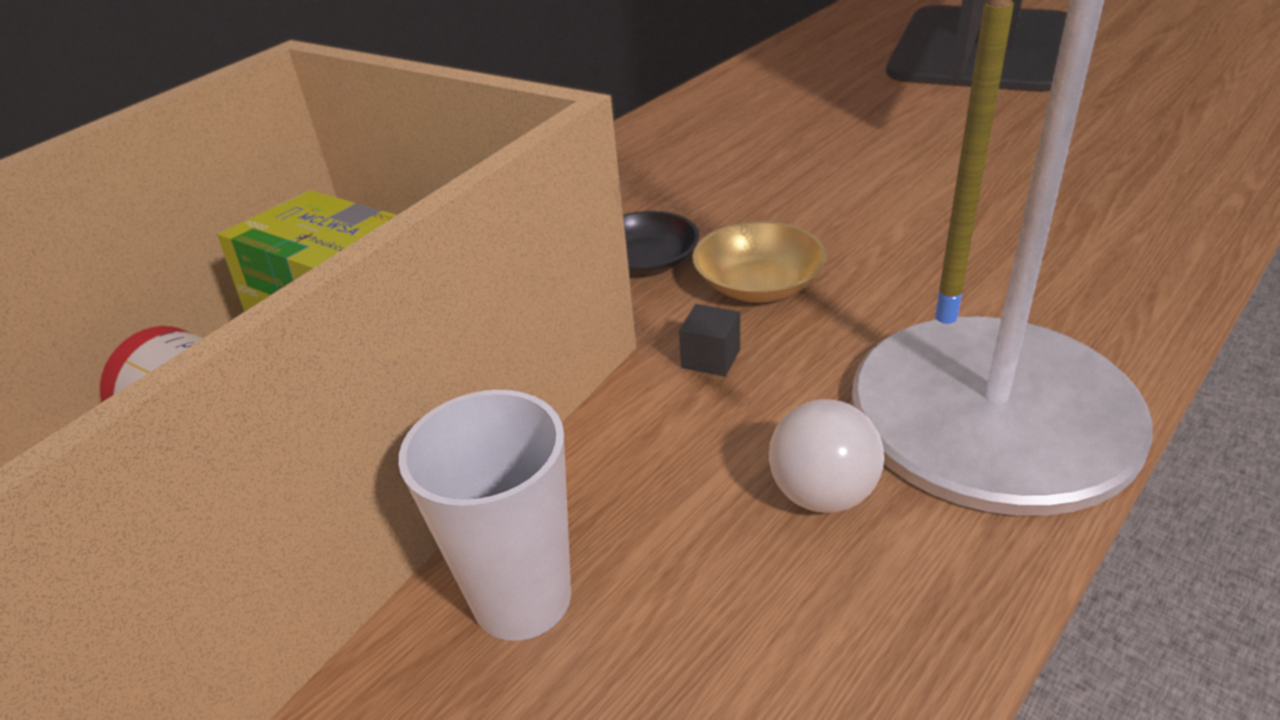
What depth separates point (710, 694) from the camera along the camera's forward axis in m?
0.38

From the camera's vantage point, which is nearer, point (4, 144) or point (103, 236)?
point (103, 236)

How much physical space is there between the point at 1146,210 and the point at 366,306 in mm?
579

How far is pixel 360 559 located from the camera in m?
0.41

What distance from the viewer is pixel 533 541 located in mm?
363

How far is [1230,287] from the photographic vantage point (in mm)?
575

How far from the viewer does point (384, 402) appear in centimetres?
39.0

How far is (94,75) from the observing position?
29.39 inches

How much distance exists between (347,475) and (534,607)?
0.331ft

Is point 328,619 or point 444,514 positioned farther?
point 328,619

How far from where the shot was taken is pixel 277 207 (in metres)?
0.54

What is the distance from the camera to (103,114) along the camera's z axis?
0.76 m

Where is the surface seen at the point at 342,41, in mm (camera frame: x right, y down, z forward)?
(-306, -328, 905)

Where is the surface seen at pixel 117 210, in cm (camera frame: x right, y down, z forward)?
(-30.4, -8.7, 51.2)

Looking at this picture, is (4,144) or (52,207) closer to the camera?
(52,207)

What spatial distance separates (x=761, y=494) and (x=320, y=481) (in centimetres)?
22.1

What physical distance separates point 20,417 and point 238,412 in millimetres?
267
